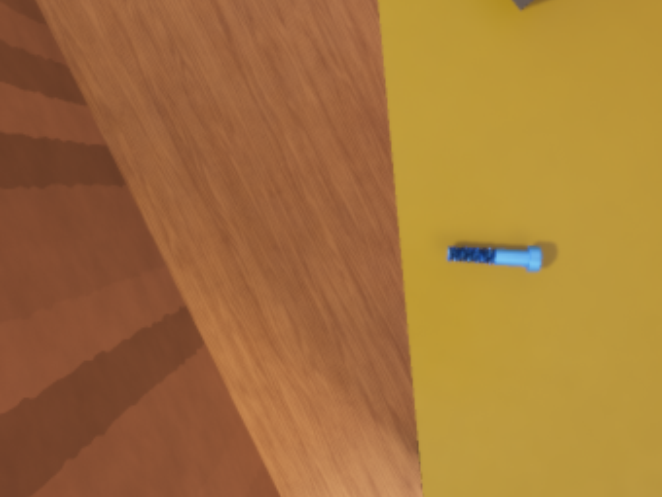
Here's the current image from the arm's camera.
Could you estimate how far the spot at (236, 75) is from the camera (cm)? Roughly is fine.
120 cm

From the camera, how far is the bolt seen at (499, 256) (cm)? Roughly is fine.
27 cm

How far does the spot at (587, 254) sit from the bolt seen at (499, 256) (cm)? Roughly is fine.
3 cm

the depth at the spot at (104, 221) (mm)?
1055 mm

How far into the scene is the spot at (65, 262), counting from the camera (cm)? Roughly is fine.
89 cm

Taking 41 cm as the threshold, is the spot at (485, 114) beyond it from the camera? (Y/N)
N

